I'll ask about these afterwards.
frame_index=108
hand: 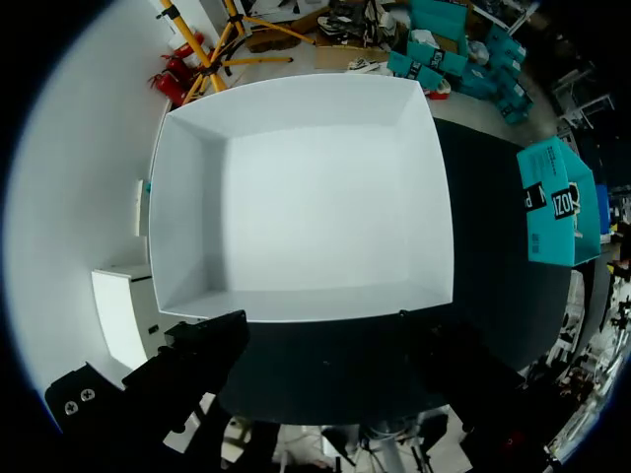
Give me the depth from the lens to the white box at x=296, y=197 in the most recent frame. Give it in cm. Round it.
Roughly 34 cm

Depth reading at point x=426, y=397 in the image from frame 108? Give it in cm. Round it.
Roughly 35 cm

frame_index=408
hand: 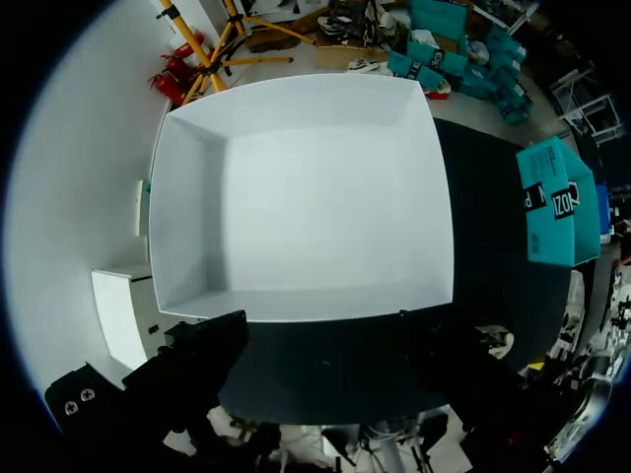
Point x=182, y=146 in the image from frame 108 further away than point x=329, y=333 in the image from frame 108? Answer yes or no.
No

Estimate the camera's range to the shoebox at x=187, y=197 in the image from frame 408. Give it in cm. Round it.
Roughly 29 cm

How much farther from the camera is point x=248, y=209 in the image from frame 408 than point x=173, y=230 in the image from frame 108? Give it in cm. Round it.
8 cm

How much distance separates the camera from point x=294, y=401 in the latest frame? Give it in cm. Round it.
Roughly 35 cm

